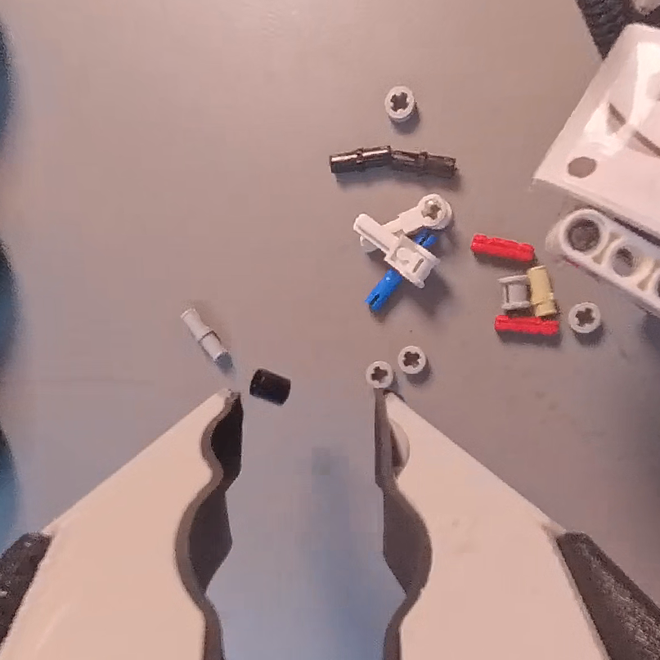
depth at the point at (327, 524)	0.186 m
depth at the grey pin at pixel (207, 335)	0.192 m
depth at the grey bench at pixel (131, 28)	0.204 m
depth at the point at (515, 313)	0.177 m
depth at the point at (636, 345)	0.170 m
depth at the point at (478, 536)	0.092 m
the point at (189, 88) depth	0.200 m
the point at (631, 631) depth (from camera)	0.075 m
